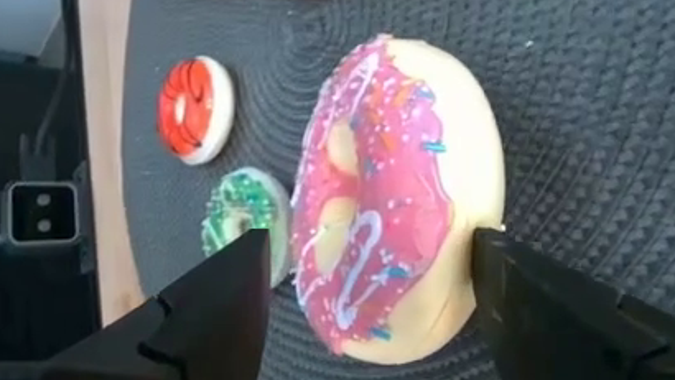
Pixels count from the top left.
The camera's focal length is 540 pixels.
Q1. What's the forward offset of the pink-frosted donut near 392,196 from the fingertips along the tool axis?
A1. 0.7 centimeters

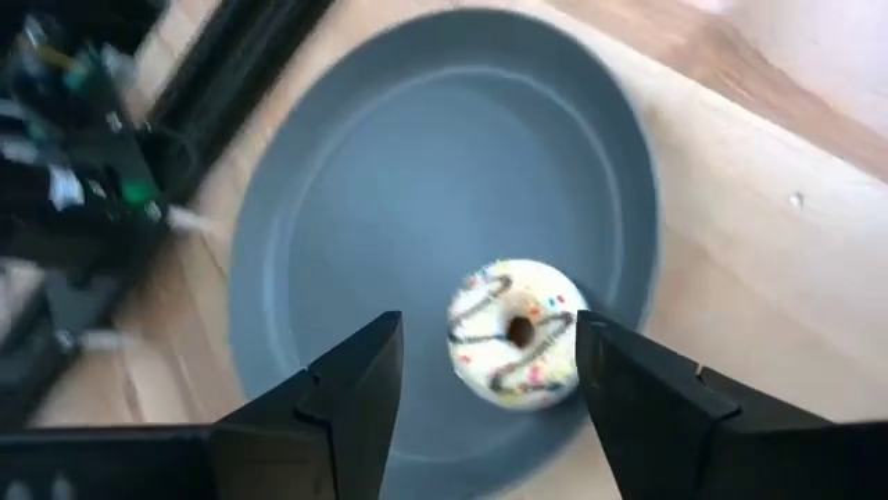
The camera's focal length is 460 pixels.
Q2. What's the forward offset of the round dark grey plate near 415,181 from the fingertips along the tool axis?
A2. 10.0 centimeters

